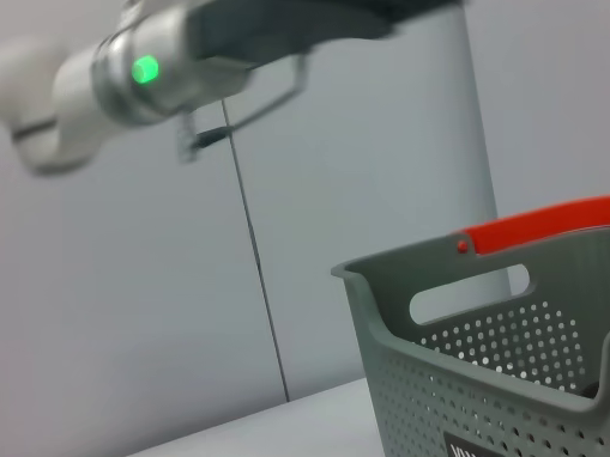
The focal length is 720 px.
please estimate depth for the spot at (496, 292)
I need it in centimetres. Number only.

96.8

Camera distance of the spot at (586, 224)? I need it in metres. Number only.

0.594

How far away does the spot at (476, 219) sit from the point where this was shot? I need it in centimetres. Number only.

95.9

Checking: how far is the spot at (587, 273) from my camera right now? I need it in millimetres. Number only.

595

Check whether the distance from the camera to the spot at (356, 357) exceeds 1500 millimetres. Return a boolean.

false

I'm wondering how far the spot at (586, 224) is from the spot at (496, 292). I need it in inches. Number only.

15.2

